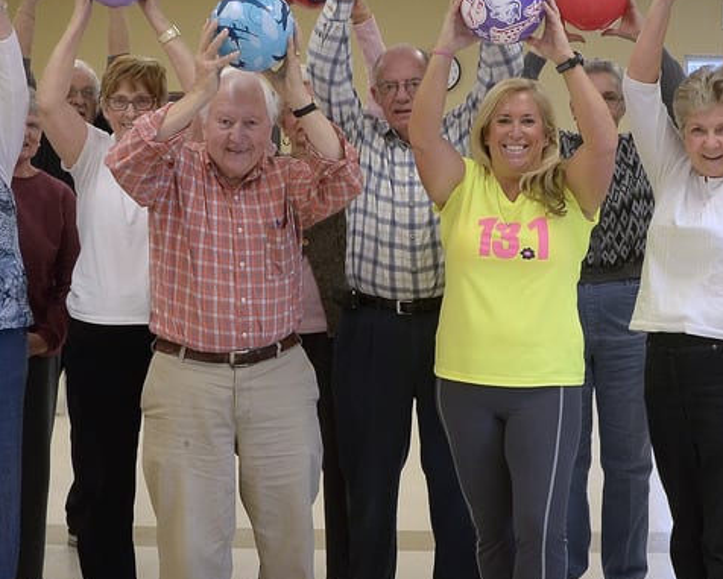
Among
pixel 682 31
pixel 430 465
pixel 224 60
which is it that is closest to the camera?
pixel 224 60

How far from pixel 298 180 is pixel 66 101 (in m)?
0.74

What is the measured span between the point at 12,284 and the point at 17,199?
52 cm

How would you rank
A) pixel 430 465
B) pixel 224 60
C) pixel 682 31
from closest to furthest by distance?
pixel 224 60
pixel 430 465
pixel 682 31

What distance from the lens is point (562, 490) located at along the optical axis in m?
2.90

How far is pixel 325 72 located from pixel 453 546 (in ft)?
4.21

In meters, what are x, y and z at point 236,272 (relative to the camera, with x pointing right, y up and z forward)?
(-0.29, 0.04, 2.94)

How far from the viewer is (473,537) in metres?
3.35

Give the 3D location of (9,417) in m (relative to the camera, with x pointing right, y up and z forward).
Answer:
(-0.89, -0.32, 3.27)

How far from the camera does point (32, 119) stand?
3660mm

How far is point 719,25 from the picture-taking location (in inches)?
477

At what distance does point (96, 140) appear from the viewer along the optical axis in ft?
11.0

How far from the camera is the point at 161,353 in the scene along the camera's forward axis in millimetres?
3031

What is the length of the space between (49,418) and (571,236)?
1742mm

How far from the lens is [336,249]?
3509 millimetres

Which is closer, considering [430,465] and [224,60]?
[224,60]

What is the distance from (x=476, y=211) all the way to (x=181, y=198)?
0.69 meters

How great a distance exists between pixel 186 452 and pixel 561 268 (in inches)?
38.2

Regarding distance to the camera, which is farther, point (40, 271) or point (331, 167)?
point (40, 271)

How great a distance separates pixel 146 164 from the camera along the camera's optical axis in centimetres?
290

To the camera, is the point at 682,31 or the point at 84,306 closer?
the point at 84,306

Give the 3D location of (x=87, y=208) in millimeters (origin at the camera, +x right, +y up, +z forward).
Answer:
(-716, 212, 3347)

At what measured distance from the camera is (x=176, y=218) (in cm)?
297
